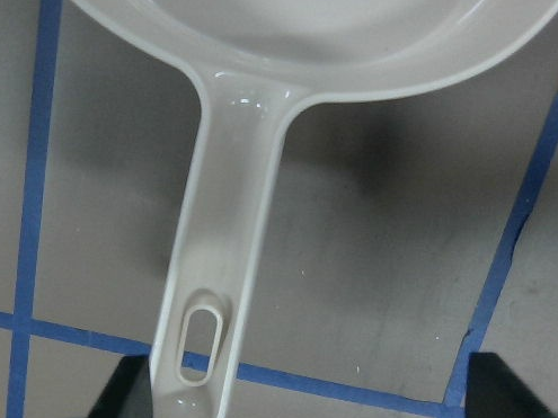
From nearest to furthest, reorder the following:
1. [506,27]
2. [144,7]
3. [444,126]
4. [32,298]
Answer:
[506,27], [144,7], [444,126], [32,298]

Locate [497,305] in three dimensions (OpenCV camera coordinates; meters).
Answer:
(0.113, 0.050, 0.272)

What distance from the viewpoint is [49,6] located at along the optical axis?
0.238 m

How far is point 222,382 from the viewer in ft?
0.610

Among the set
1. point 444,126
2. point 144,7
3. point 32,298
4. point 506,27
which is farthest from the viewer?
point 32,298

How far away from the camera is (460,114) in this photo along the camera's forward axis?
24.9 cm

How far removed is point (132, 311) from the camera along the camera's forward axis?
274 mm

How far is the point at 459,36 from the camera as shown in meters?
0.229

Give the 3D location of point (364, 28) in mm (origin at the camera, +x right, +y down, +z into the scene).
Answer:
(37, -79, 235)

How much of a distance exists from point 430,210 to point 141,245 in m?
0.145

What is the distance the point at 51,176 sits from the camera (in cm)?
25.7

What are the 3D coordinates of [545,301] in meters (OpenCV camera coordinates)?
(0.137, 0.048, 0.271)

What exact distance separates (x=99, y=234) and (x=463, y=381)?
20.8 cm

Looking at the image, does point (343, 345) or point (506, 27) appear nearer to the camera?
point (506, 27)

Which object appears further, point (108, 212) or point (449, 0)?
point (108, 212)

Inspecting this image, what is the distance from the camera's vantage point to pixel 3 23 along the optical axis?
9.45 inches

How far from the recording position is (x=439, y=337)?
0.908 feet

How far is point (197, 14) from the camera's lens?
0.764 feet

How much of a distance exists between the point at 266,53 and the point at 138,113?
0.218 feet

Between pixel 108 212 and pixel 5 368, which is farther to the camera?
pixel 5 368

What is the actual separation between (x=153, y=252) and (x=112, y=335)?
2.08 inches

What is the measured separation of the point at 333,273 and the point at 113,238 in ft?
0.370

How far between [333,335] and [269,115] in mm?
134
